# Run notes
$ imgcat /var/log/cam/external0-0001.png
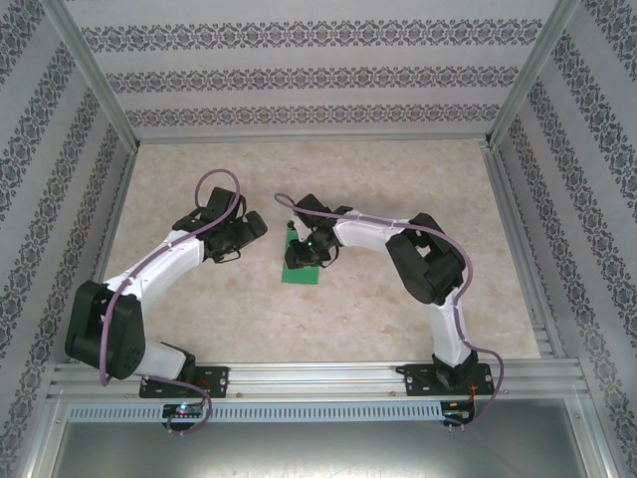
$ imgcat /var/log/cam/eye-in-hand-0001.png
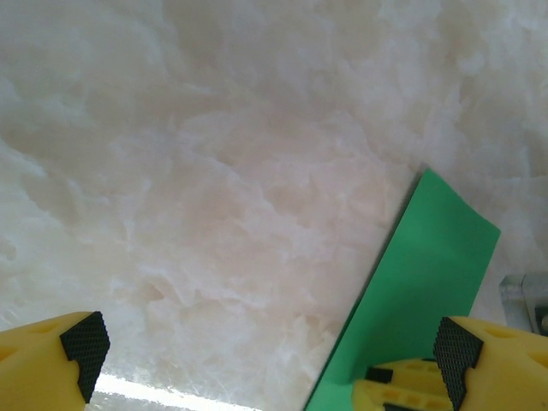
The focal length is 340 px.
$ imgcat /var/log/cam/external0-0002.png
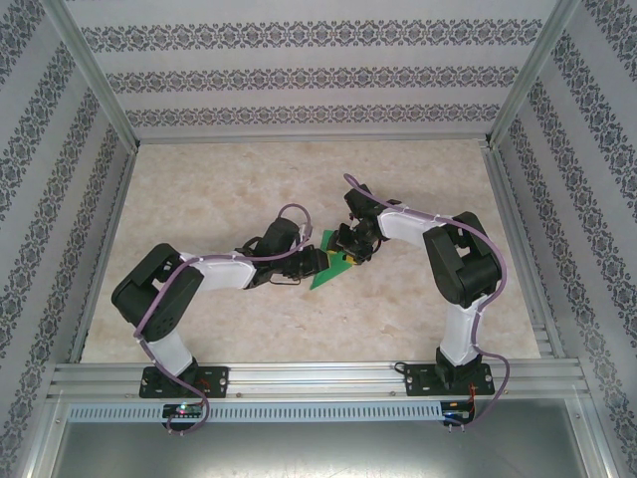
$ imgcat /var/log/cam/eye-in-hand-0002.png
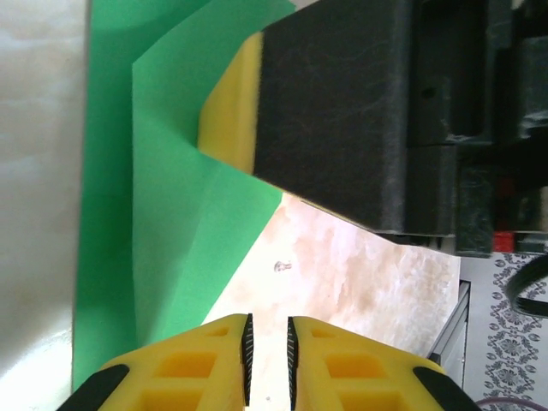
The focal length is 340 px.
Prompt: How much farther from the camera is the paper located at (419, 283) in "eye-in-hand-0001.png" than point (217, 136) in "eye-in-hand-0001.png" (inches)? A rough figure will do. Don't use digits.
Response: Two inches.

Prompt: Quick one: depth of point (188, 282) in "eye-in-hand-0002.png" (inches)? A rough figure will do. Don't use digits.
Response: Five inches.

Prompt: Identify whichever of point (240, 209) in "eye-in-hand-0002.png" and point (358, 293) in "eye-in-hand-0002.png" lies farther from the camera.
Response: Point (358, 293) in "eye-in-hand-0002.png".

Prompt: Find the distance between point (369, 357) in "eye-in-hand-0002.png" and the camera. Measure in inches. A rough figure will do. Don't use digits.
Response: Three inches.

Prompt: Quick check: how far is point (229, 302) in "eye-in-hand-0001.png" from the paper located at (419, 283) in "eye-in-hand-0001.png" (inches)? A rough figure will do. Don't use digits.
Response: Five inches.

